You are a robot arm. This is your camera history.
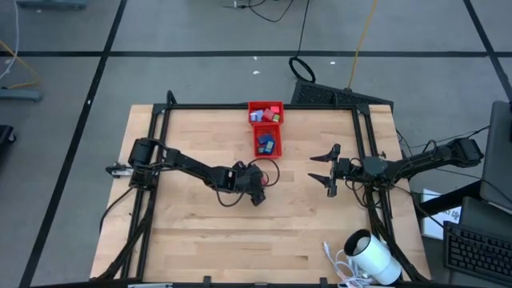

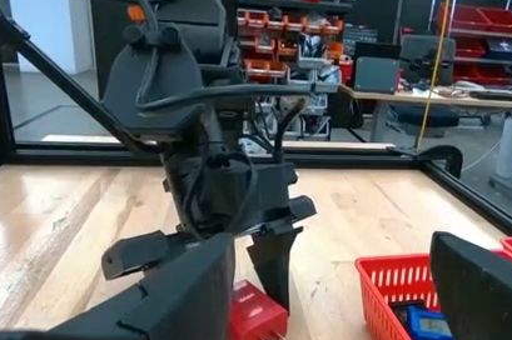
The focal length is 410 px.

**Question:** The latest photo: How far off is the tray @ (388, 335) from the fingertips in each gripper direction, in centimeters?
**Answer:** right 6.2 centimetres, then down 16.3 centimetres, then forward 14.9 centimetres

